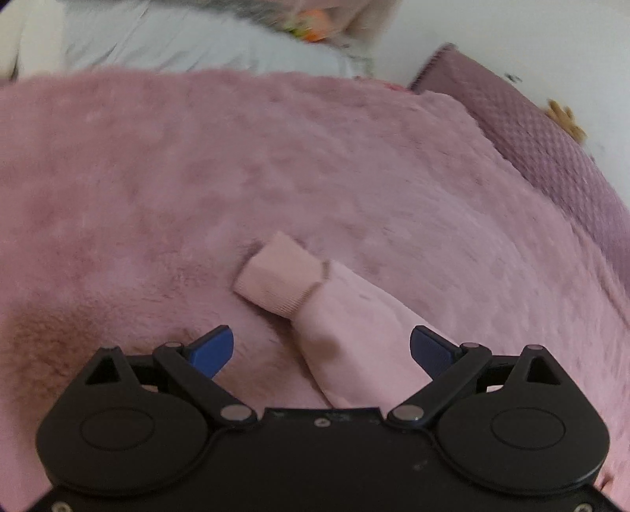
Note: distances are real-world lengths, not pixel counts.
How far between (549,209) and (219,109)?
1.10m

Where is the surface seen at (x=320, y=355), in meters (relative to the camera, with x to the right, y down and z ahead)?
(-0.002, 0.055, 0.162)

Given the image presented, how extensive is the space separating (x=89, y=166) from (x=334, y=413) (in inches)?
10.58

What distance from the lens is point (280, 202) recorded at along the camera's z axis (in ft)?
0.91

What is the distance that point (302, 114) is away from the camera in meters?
0.49

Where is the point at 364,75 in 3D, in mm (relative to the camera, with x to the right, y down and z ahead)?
(136, -622, 866)

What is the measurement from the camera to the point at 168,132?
26.1 cm

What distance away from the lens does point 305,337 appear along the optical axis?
16.5 centimetres

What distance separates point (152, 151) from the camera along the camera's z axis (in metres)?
0.23

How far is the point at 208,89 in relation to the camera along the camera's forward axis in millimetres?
371

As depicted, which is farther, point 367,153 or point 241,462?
point 367,153

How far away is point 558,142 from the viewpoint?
3.166ft

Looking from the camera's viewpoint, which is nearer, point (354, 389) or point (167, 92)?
point (354, 389)

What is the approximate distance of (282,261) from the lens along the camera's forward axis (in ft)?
0.65

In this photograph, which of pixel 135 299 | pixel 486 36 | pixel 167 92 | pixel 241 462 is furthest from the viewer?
pixel 486 36

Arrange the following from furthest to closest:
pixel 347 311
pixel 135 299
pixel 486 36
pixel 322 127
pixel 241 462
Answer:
pixel 486 36 > pixel 322 127 > pixel 347 311 > pixel 135 299 > pixel 241 462

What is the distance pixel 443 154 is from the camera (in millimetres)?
747

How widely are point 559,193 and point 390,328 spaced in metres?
1.32

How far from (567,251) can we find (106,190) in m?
1.18

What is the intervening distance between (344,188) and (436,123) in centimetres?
58.6

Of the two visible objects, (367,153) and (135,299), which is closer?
(135,299)

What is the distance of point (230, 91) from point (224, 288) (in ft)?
1.23

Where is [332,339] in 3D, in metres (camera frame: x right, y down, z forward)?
(0.004, 0.046, 0.165)
